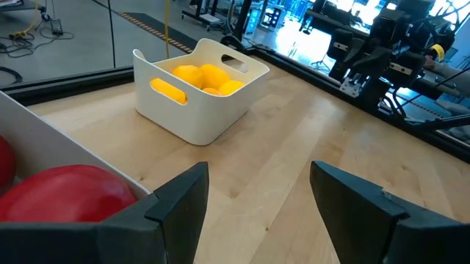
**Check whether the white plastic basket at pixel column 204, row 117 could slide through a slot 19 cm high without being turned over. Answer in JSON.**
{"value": true}

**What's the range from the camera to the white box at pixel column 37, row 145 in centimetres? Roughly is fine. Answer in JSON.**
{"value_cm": 17}

